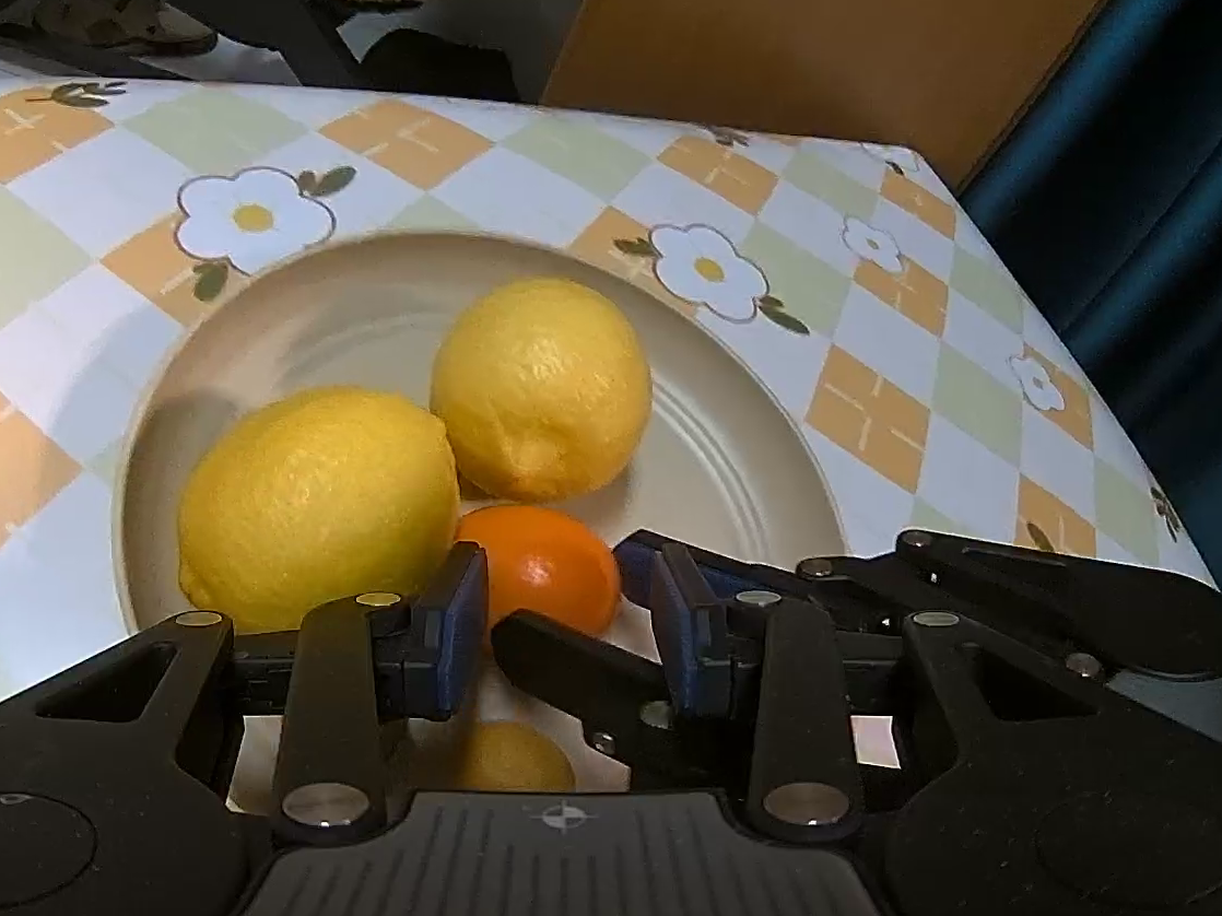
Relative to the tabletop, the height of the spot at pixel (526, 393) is 5 cm.
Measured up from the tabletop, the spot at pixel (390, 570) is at 5 cm.
